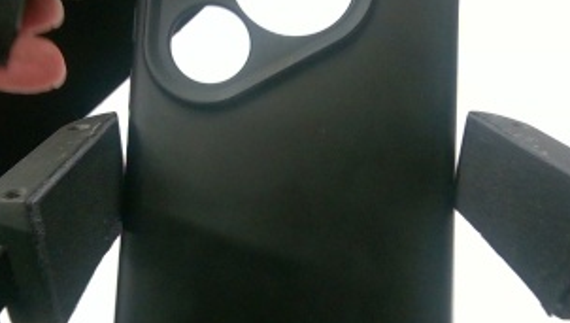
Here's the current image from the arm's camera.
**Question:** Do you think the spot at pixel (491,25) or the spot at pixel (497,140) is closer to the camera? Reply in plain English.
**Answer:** Of the spot at pixel (491,25) and the spot at pixel (497,140), the camera is closer to the spot at pixel (497,140).

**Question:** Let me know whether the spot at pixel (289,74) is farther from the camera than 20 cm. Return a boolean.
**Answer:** False

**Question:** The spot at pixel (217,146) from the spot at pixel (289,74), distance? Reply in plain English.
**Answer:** From the spot at pixel (217,146) to the spot at pixel (289,74) it is 2.2 cm.

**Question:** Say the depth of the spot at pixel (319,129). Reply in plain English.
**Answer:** In camera coordinates, the spot at pixel (319,129) has a depth of 8.7 cm.

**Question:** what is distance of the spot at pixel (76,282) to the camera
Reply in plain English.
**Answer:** The depth of the spot at pixel (76,282) is 6.9 cm.

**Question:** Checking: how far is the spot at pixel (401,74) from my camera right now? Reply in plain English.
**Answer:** The camera sees the spot at pixel (401,74) at a depth of 9.1 cm.

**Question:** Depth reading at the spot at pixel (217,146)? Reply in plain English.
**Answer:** The distance from the camera to the spot at pixel (217,146) is 8.5 cm.

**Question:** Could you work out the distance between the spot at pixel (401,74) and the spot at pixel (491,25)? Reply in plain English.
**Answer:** The direct distance between the spot at pixel (401,74) and the spot at pixel (491,25) works out to 21.9 cm.

